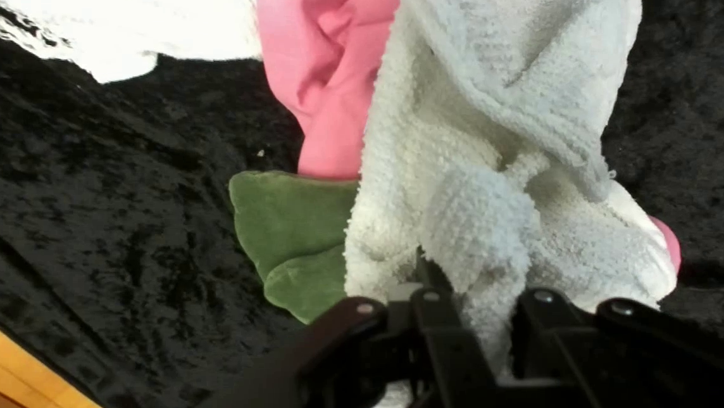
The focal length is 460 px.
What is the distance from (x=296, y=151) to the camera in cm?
29.8

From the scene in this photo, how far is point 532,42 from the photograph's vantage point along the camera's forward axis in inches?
6.27

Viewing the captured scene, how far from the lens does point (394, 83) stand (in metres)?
0.165

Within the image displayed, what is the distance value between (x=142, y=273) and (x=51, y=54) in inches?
6.12

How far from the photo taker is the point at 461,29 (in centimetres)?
15.1

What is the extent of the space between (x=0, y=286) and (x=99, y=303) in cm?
7.8

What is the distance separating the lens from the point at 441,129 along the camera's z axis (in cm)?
15.8

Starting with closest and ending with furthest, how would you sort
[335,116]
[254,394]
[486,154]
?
[254,394] < [486,154] < [335,116]

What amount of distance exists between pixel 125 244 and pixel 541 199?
0.296 metres

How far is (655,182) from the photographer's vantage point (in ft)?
0.907

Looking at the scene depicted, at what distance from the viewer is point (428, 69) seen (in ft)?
0.535

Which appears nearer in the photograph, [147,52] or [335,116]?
[335,116]

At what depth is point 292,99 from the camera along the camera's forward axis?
0.254 meters

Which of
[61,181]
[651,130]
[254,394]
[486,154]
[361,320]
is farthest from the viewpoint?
[61,181]

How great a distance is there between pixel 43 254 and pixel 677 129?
43.5cm

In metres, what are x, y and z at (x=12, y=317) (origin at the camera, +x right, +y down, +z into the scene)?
(-0.279, 0.091, 0.379)

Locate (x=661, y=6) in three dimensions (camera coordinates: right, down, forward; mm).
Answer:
(156, -103, 239)

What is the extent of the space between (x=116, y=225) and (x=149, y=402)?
6.54 inches

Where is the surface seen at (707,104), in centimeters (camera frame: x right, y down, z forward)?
(19.3, -5.6, 25.5)

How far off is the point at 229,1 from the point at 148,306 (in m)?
0.236

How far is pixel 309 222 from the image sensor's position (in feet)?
0.753

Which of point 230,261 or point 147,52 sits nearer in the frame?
point 147,52

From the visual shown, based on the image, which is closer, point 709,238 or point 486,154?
point 486,154
